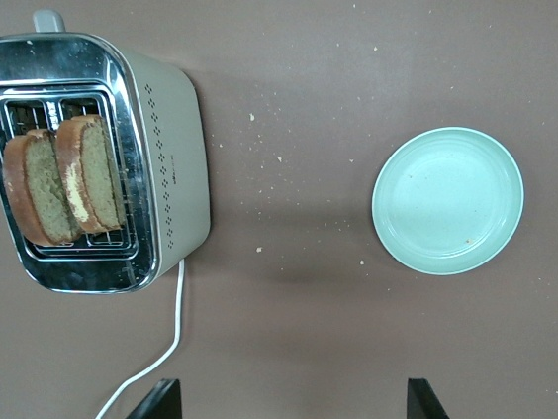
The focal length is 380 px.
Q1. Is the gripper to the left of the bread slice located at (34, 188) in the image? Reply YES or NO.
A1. NO

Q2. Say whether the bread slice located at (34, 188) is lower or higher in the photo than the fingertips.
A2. The bread slice located at (34, 188) is higher in the photo.

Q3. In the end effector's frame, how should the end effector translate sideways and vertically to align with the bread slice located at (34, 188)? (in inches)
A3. To line the gripper up with the bread slice located at (34, 188) in its own frame, it should move 9.3 in left and 3.7 in up.

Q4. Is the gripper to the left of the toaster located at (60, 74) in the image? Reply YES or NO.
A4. NO

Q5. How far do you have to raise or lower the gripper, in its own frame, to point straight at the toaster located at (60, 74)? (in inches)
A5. The up/down move of the end effector in its own frame that lines it up with the toaster located at (60, 74) is 7.7 in up.

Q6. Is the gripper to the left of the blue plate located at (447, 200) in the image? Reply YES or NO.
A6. YES

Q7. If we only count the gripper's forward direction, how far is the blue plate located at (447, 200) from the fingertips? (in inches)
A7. Measured along the approach axis, the fingertips are short of the blue plate located at (447, 200) by 14.5 in.

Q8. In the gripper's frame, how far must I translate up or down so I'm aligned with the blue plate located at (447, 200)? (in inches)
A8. For the arm to point straight at the blue plate located at (447, 200), its up/down shift in gripper coordinates is 3.4 in up.

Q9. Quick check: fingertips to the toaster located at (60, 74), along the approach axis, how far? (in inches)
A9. Only counting the approach direction, the toaster located at (60, 74) is forward of the fingertip plane by 7.5 in.

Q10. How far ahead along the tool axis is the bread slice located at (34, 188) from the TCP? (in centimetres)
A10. Along the gripper's pointing direction, the bread slice located at (34, 188) lies ahead of the fingertips by 17.1 cm.

